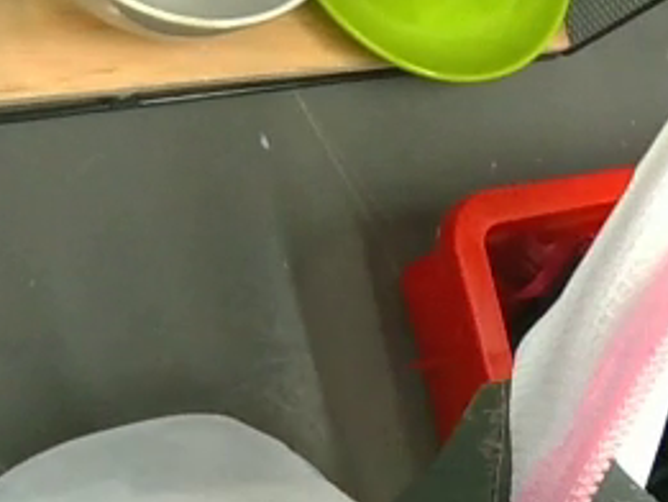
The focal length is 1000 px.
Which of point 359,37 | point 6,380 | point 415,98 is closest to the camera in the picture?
point 6,380

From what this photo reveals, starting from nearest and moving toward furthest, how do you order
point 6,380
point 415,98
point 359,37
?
point 6,380
point 359,37
point 415,98

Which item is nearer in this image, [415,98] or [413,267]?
[413,267]

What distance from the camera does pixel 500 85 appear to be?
19.13 inches

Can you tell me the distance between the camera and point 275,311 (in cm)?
41.7

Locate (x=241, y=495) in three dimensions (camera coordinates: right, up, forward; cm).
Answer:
(-2.7, -7.5, 31.4)

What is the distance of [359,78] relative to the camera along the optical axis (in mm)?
452

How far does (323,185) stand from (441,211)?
0.058 metres

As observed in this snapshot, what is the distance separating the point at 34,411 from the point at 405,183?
0.180 m

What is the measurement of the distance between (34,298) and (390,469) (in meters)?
0.155

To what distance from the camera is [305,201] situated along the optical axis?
43.2 centimetres

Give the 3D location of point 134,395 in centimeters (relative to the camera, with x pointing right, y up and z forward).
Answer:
(-7.2, -5.4, 38.9)

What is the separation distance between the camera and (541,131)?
19.37 inches

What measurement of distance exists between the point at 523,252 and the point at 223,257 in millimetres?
121

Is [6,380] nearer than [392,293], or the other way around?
[6,380]

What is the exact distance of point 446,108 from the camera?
18.52 inches

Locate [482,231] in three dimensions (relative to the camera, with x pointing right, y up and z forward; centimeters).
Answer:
(5.5, 0.7, 37.1)

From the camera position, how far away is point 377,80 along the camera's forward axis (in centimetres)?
45.7

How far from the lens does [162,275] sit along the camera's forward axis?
0.401m

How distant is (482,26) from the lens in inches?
18.13

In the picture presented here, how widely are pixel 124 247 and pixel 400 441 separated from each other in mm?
138

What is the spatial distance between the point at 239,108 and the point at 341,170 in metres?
0.050
